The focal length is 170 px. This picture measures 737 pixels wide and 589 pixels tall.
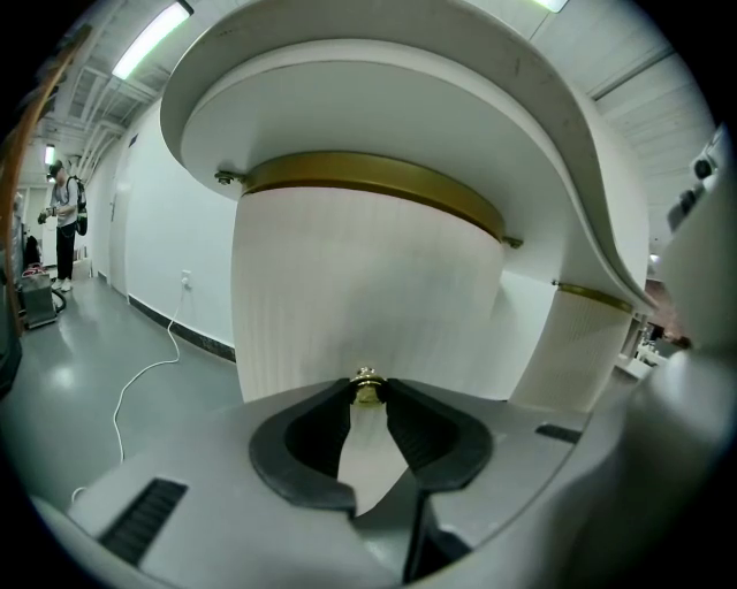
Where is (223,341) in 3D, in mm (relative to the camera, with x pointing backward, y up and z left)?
(-795, -262, 816)

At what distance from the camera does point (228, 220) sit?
2.221 ft

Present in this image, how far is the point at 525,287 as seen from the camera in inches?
24.58

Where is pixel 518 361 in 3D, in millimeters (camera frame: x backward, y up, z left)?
(-698, -346, -770)

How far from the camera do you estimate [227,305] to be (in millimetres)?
754

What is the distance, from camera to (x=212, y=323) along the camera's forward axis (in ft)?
2.574

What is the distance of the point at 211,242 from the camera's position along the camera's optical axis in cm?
70.1

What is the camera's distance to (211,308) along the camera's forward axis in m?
0.768

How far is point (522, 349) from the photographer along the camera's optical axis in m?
0.686

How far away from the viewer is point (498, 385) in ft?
2.397

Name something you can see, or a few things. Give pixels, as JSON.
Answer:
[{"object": "cable", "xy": [120, 402]}]
